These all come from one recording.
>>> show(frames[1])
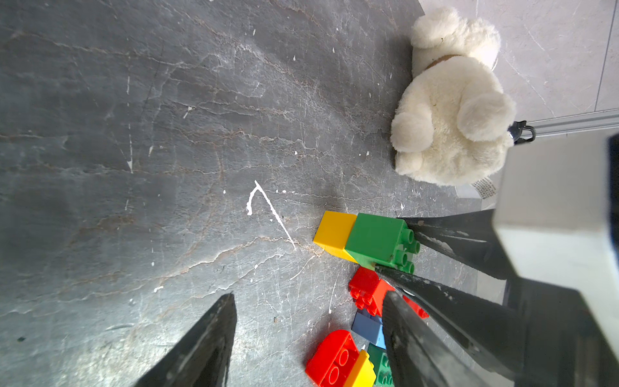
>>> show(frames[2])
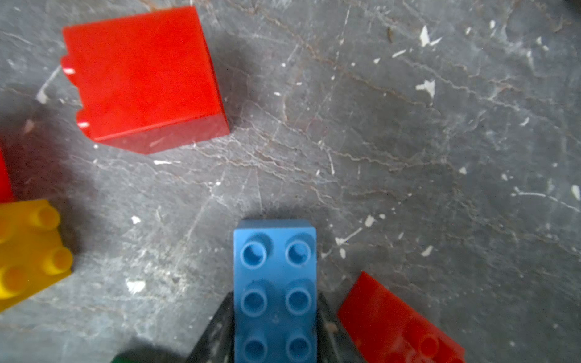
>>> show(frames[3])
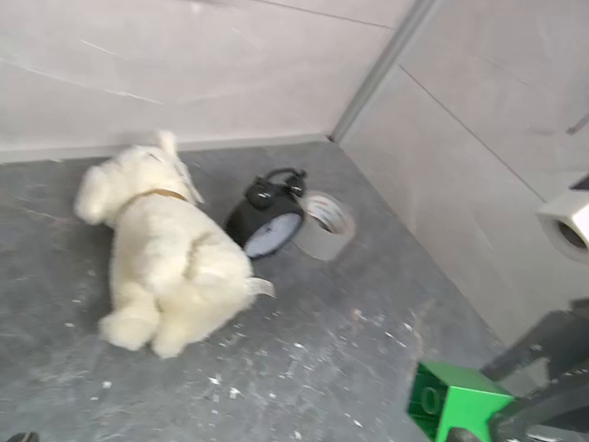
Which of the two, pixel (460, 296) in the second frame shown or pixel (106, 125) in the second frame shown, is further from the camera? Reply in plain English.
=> Between pixel (106, 125) in the second frame shown and pixel (460, 296) in the second frame shown, the one that lies farther from the camera is pixel (460, 296) in the second frame shown.
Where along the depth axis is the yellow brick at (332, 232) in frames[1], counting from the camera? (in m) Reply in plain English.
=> In camera coordinates, the yellow brick at (332, 232) in frames[1] has a depth of 0.201 metres.
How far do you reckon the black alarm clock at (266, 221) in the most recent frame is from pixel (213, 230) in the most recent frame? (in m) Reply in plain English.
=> The real-world distance between the black alarm clock at (266, 221) in the most recent frame and pixel (213, 230) in the most recent frame is approximately 0.079 metres.
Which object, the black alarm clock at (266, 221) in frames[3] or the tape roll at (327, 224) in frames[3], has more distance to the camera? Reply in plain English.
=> Comparing how far the black alarm clock at (266, 221) in frames[3] and the tape roll at (327, 224) in frames[3] are from the camera, the farther is the tape roll.
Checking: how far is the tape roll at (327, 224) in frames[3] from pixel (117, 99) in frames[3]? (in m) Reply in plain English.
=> Pixel (117, 99) in frames[3] lies at a distance from the tape roll at (327, 224) in frames[3] of about 0.368 metres.
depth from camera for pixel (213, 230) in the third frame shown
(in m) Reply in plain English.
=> Looking through the camera, pixel (213, 230) in the third frame shown is about 0.444 metres away.
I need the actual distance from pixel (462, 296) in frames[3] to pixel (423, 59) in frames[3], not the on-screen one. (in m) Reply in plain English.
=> A string stretched from pixel (462, 296) in frames[3] to pixel (423, 59) in frames[3] would measure 0.428 metres.
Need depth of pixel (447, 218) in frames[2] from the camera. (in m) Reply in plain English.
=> The z-distance from the camera to pixel (447, 218) in frames[2] is 0.117 metres.
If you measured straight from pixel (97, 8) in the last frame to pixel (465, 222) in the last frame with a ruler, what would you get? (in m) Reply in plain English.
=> Pixel (97, 8) in the last frame and pixel (465, 222) in the last frame are 0.705 metres apart.
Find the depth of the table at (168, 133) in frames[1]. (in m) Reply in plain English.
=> The camera sees the table at (168, 133) in frames[1] at a depth of 0.133 metres.
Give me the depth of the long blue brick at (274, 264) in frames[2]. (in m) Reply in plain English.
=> The z-distance from the camera to the long blue brick at (274, 264) in frames[2] is 0.079 metres.
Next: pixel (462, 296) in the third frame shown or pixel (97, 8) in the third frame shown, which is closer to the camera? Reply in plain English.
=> Between pixel (462, 296) in the third frame shown and pixel (97, 8) in the third frame shown, the one closer to the camera is pixel (97, 8) in the third frame shown.
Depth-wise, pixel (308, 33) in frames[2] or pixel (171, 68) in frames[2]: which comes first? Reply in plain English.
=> Comparing pixel (308, 33) in frames[2] and pixel (171, 68) in frames[2], the smaller distance from the camera belongs to pixel (171, 68) in frames[2].
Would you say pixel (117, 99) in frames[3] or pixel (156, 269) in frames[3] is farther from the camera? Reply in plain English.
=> Of pixel (117, 99) in frames[3] and pixel (156, 269) in frames[3], the camera is farther from pixel (117, 99) in frames[3].
